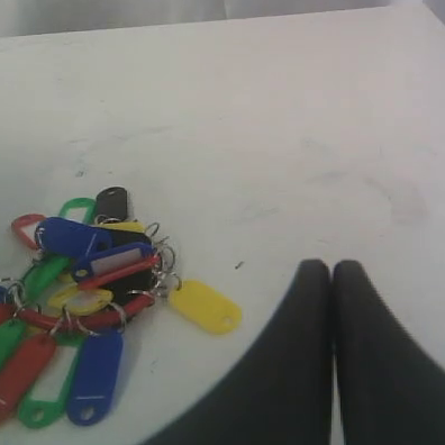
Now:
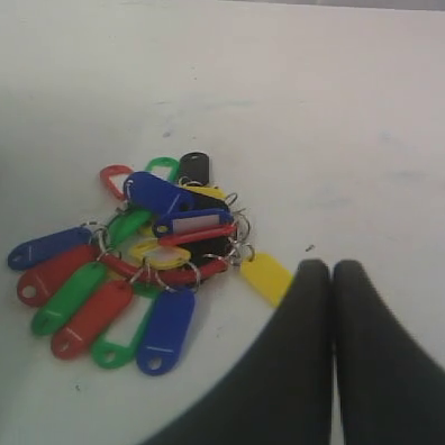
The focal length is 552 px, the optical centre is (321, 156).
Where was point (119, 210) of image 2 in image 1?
[35, 261]
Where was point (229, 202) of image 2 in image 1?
[151, 233]
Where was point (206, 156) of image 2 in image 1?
[123, 190]
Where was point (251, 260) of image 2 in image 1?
[178, 288]
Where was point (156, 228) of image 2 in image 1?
[75, 273]
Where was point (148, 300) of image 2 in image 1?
[73, 349]
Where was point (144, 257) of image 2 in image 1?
[63, 306]
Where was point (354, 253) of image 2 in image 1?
[284, 262]
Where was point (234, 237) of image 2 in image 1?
[158, 268]
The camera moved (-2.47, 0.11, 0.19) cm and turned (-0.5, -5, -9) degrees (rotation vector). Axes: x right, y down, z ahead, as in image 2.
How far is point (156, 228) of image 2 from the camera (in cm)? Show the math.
Match in image 1: (75, 273)
Lens distortion: small
Corrected for the turn = (75, 273) rotated by (0.5, 5, 9) degrees = (117, 229)
Parallax in x = 117 - 156 = -39 px
Pixels from centre = 117 - 321 = -204 px
Depth = (focal length × move right - pixels from centre × move ahead) / parallax = (552 × (-2.47) - (-204) × 0.19) / (-39) = (-1363.44 - (-38.76)) / (-39) = -1324.68 / (-39) = 34.0 cm
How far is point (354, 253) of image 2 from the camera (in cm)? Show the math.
Match in image 1: (284, 262)
Lens distortion: small
Corrected for the turn = (284, 262) rotated by (0.5, 5, 9) degrees = (316, 253)
Parallax in x = 316 - 354 = -38 px
Pixels from centre = 316 - 321 = -5 px
Depth = (focal length × move right - pixels from centre × move ahead) / parallax = (552 × (-2.47) - (-5) × 0.19) / (-38) = (-1363.44 - (-0.95)) / (-38) = -1362.49 / (-38) = 35.9 cm
